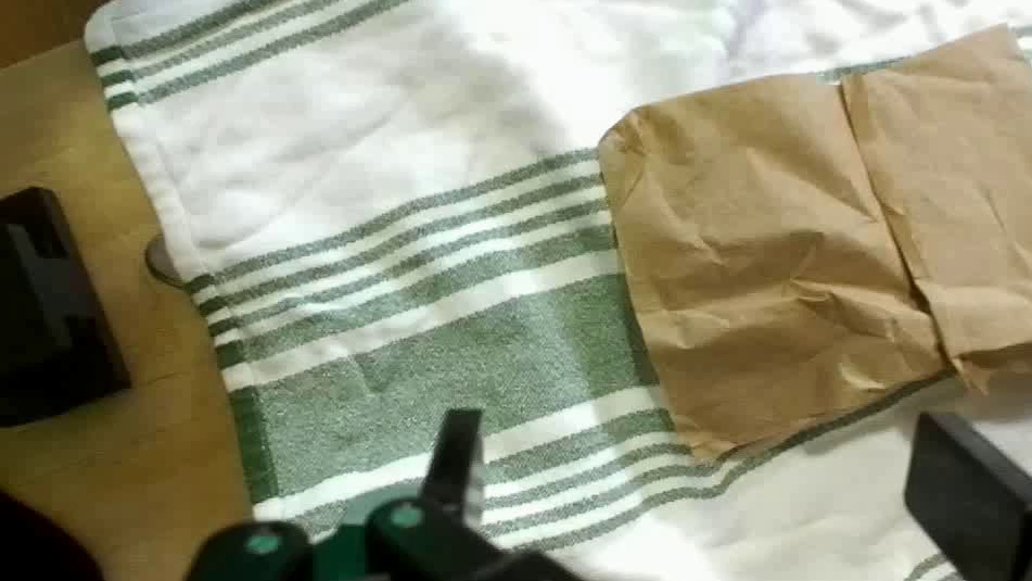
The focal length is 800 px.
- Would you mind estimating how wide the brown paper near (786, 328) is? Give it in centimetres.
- The real-world width of the brown paper near (786, 328) is close to 11.4 centimetres.
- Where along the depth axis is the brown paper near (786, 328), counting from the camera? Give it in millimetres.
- The estimated depth of the brown paper near (786, 328) from the camera is 352 millimetres.
